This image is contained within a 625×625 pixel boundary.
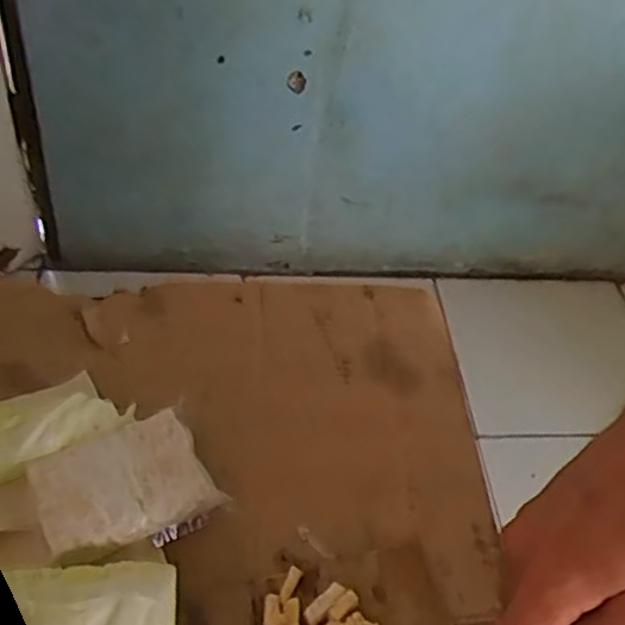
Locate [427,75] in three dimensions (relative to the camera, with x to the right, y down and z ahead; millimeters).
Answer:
(197, -403, 1229)

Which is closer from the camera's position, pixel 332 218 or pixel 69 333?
pixel 69 333

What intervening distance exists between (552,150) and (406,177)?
26.8cm

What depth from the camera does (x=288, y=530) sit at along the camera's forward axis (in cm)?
42.7

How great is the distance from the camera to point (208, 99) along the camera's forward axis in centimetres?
123.8

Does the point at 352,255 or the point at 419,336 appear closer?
the point at 419,336

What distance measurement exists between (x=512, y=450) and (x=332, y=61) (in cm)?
71.9

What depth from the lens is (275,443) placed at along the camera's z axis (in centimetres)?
47.2

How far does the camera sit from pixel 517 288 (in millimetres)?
1533

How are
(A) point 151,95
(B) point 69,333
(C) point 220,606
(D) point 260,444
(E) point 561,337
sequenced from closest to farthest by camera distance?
(C) point 220,606 < (D) point 260,444 < (B) point 69,333 < (A) point 151,95 < (E) point 561,337

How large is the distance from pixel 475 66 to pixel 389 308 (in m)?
0.82

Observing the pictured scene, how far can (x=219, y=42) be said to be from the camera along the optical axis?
1184mm

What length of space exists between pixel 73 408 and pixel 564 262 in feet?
4.21

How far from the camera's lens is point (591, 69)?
4.047ft

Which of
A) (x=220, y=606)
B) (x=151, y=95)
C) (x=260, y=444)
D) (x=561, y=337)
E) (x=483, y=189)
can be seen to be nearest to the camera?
(x=220, y=606)

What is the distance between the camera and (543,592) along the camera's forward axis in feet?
0.98

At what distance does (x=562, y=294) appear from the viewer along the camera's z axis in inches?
60.57

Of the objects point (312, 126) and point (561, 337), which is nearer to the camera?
point (312, 126)

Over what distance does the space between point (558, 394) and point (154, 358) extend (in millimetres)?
1222

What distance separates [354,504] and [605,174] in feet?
3.67

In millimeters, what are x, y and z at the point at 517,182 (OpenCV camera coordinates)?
(387, -246, 1368)

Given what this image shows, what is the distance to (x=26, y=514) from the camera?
41.1 centimetres

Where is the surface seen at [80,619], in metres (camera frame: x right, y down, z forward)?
(-0.101, 0.134, 0.316)
